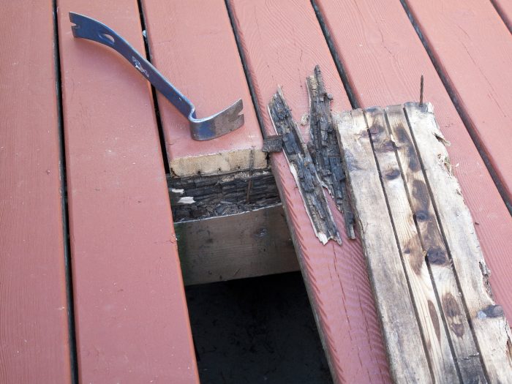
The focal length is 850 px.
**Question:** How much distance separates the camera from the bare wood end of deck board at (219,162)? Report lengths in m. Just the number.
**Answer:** 1.204

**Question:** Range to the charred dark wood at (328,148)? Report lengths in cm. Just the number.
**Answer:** 120.3

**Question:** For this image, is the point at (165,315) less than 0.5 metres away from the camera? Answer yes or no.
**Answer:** no

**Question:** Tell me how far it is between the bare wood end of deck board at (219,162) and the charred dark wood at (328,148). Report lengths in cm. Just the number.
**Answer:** 15.5

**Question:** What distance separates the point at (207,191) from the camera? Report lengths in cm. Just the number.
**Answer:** 124.9

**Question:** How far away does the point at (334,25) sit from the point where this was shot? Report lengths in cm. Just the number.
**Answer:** 135.7

